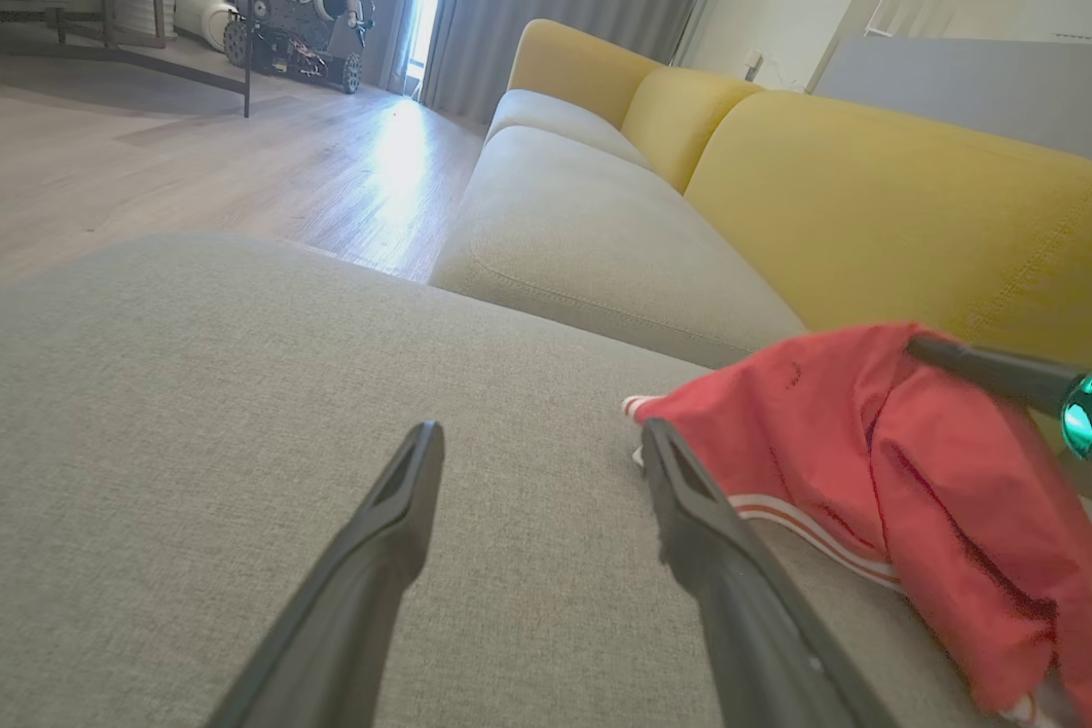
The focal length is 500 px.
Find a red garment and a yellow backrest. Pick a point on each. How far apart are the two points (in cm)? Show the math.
Red garment: pixel (865, 450), depth ≈ 26.7 cm
Yellow backrest: pixel (902, 217), depth ≈ 70.7 cm
Difference in the image plane ≈ 44.9 cm
Depth difference = 70.7 - 26.7 = 44.0 cm
Straight-line distance = sqrt(difference in the image plane^2 + depth difference^2) = sqrt(44.9^2 + 44.0^2) = 62.9 cm
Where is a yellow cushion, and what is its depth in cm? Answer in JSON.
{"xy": [687, 99], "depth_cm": 169.7}
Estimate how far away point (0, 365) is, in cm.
22.1
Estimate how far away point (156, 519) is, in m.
0.182
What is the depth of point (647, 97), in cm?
219.9
